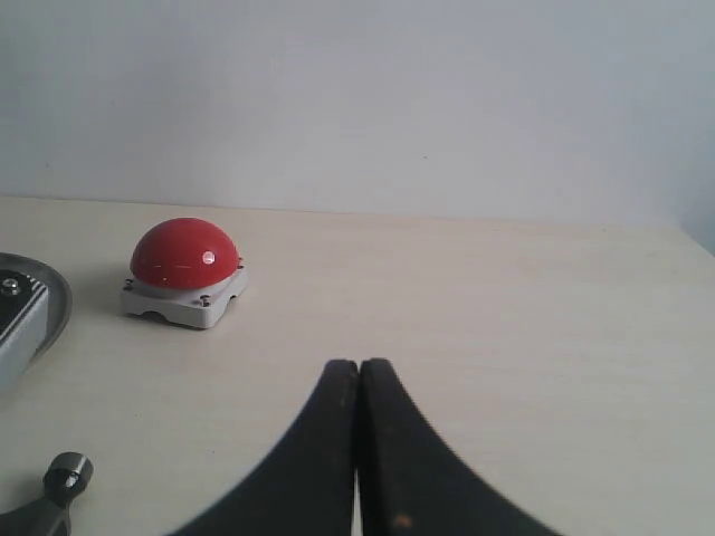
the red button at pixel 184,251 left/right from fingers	14 centimetres to the left.
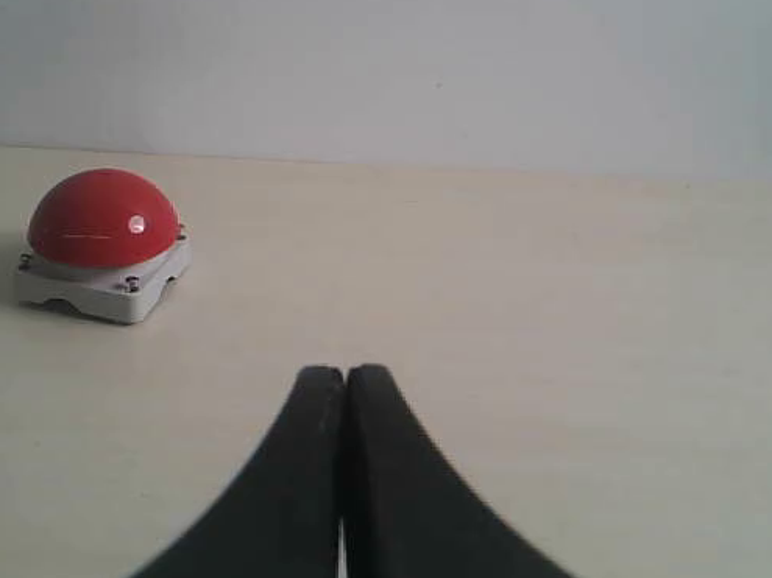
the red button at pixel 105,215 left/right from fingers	14 centimetres to the left.
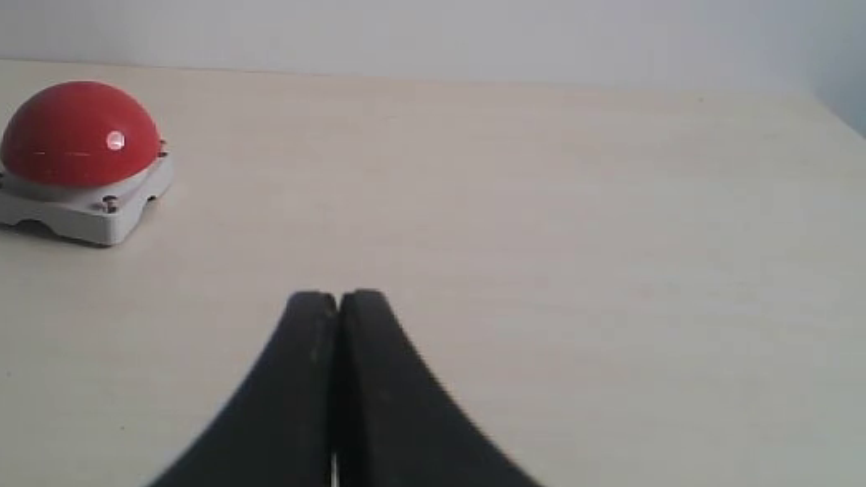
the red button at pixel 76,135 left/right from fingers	14 centimetres to the left.
